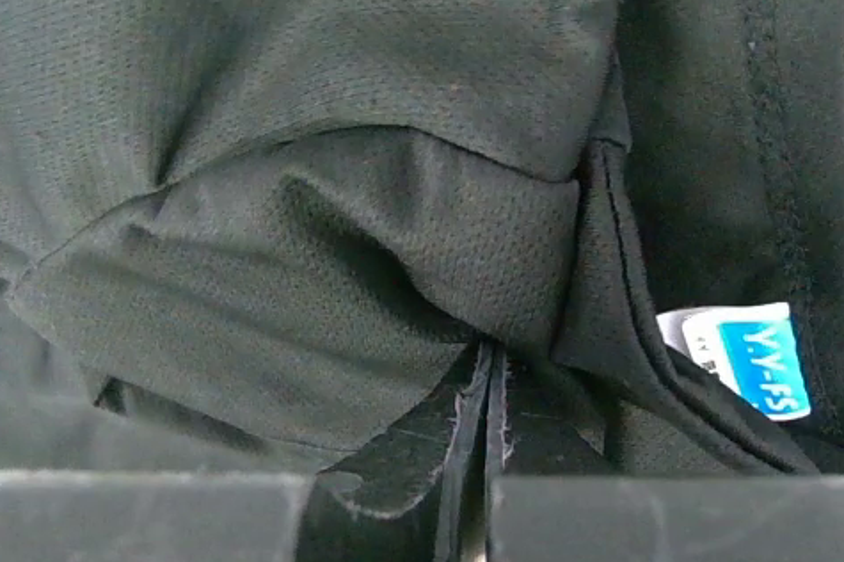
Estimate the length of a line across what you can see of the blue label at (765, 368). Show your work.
True size ~ 1.1 cm
Edges: (737, 375), (797, 362)
Size in the image = sqrt((797 - 737)**2 + (375 - 362)**2) = 61 px
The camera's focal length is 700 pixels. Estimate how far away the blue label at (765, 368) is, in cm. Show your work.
Distance = focal length * true size / size in the image = 700 * 1.1 / 61 = 12.6 cm
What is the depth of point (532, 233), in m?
0.10
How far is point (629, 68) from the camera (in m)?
0.10
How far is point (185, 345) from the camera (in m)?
0.15
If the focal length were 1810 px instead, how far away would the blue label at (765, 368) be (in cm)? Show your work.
Distance = focal length * true size / size in the image = 1810 * 1.1 / 61 = 32.6 cm
